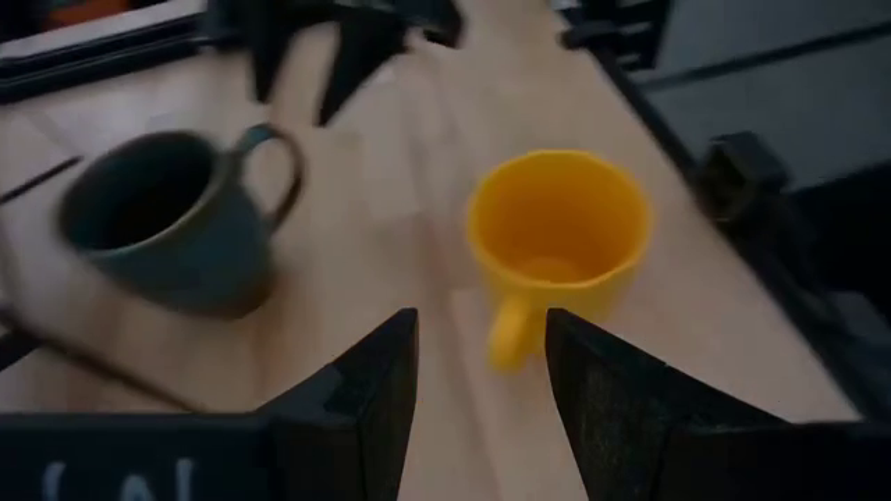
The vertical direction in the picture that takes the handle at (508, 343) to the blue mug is up.
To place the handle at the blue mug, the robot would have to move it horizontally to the left in the image.
